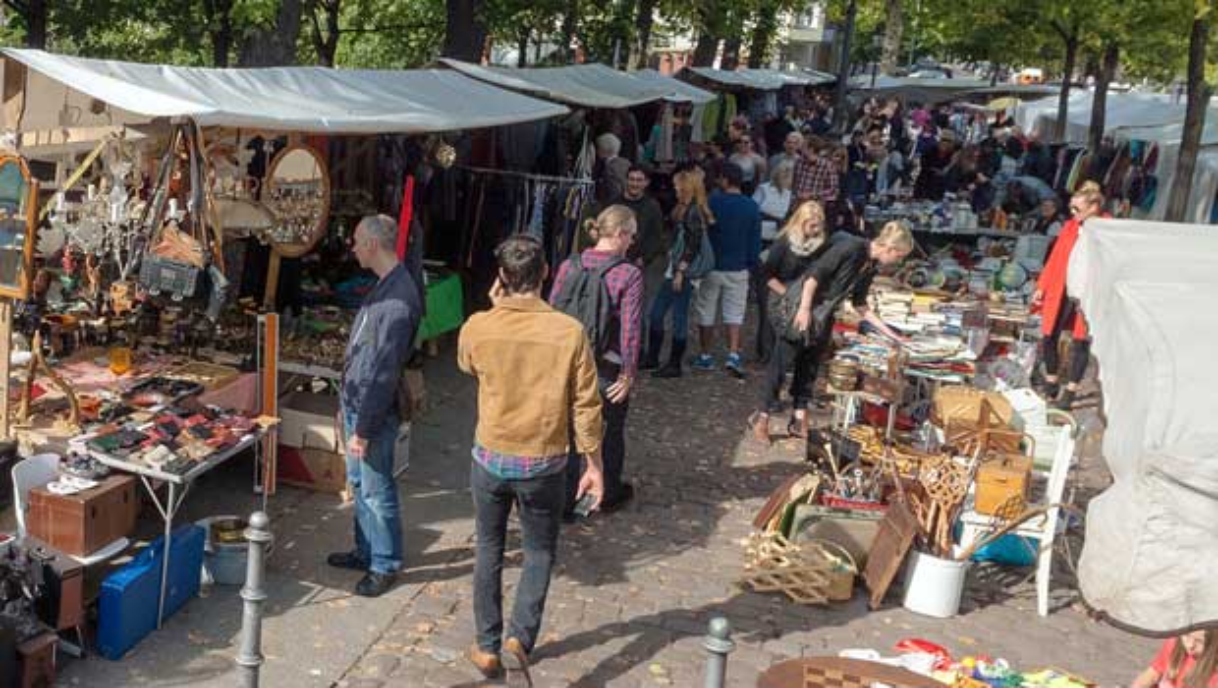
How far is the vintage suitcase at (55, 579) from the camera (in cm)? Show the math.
Opposite edges: (39, 540), (61, 631)
Actual span ≈ 37.2 cm
Span in the image = √((61 − 39)² + (631 − 540)²) = 94 px
Focal length ≈ 1200 px
Distance from the camera = focal length × actual span ÷ span in the image = 1200 × 37.2 ÷ 94 = 474.9 cm
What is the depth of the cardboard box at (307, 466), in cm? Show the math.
Opposite edges: (276, 464), (346, 475)
Actual span ≈ 39.8 cm
Span in the image = √((346 − 276)² + (475 − 464)²) = 71 px
Distance from the camera = focal length × actual span ÷ span in the image = 1200 × 39.8 ÷ 71 = 672.7 cm
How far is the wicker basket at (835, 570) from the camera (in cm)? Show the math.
Opposite edges: (821, 539), (849, 600)
Actual span ≈ 33.5 cm
Span in the image = √((849 − 821)² + (600 − 539)²) = 67 px
Distance from the camera = focal length × actual span ÷ span in the image = 1200 × 33.5 ÷ 67 = 600.0 cm
